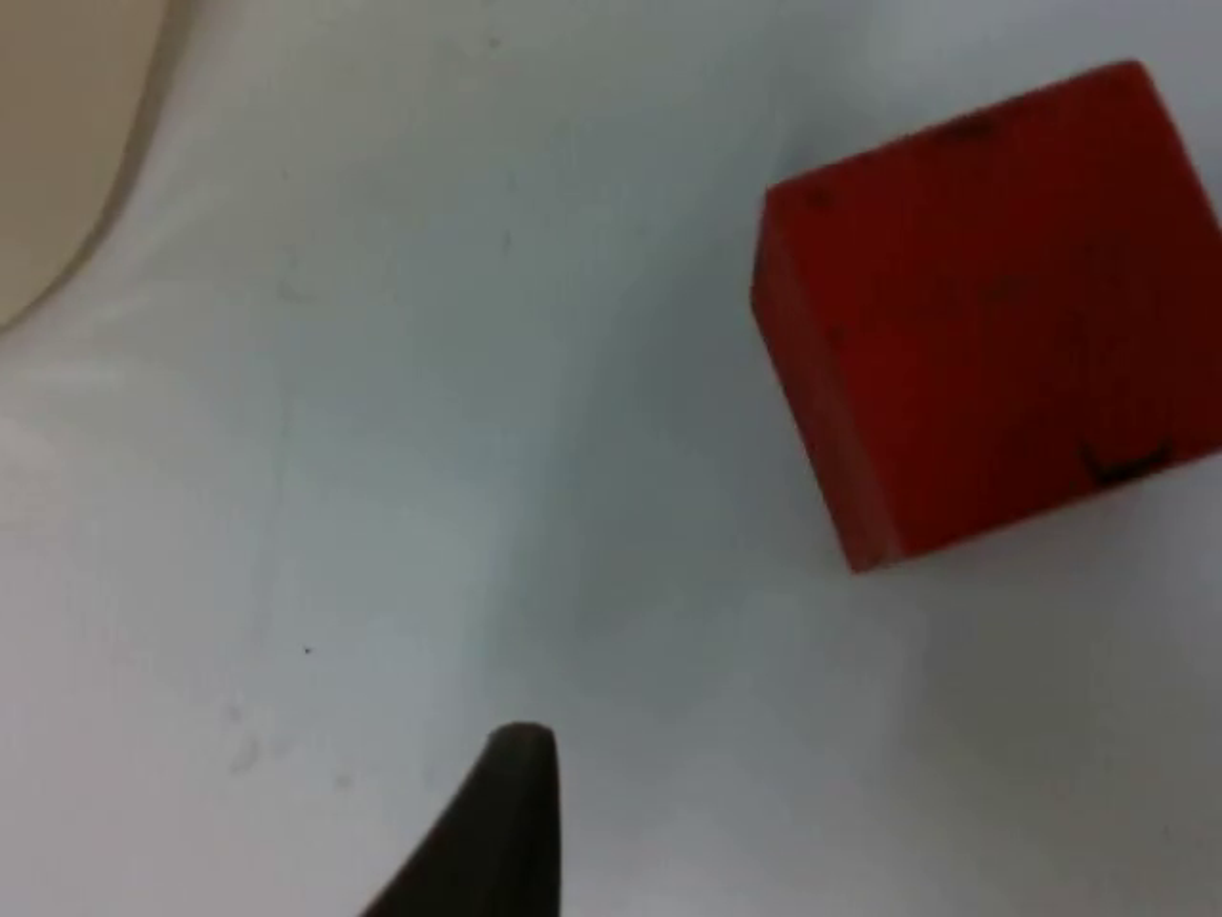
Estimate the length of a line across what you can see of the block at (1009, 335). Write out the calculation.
Physical size ≈ 4.9 cm
Edge pixels: (935, 126), (1069, 502)
Apparent size = √((1069 − 935)² + (502 − 126)²) = 399 px
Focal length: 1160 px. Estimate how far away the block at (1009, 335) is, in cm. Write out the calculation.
Depth = focal length × physical size / apparent size = 1160 × 4.9 / 399 = 14.2 cm
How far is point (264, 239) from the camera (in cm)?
20.3
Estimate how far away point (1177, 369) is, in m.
0.138
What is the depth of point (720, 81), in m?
0.201
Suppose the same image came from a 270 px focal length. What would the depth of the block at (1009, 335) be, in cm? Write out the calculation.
Depth = focal length × physical size / apparent size = 270 × 4.9 / 399 = 3.3 cm
